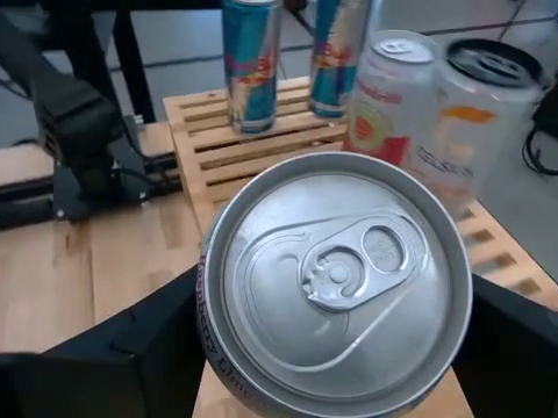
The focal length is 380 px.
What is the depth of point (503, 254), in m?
0.319
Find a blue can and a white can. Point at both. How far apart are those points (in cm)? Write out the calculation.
Blue can: pixel (260, 85), depth ≈ 36.0 cm
White can: pixel (487, 76), depth ≈ 20.1 cm
Difference across the image ≈ 14.3 cm
Depth difference = 36.0 - 20.1 = 15.9 cm
Distance = √(difference across the image² + depth difference²) = √(14.3² + 15.9²) = 21.4 cm
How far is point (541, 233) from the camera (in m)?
1.692
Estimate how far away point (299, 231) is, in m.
0.080
